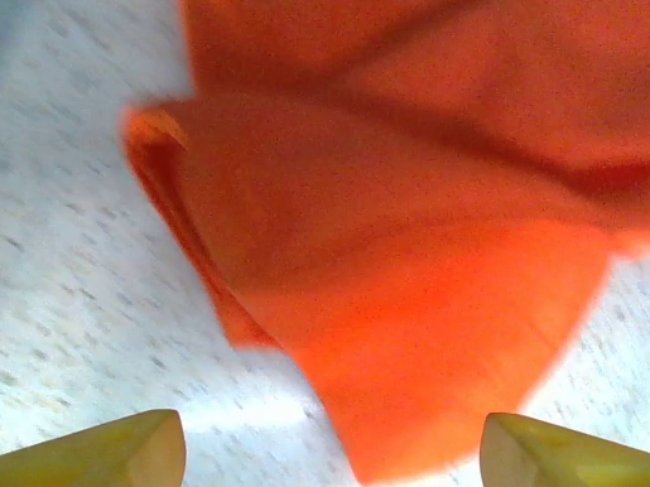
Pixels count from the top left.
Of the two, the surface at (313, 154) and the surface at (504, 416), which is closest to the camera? The surface at (504, 416).
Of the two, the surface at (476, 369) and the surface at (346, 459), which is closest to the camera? The surface at (476, 369).
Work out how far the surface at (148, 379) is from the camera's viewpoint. 0.184 metres.
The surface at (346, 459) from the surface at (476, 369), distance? 0.071 metres.
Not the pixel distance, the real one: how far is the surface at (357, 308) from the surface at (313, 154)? 0.052 metres.
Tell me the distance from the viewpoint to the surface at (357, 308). 0.162 metres.
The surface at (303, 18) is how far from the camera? 0.176 metres.
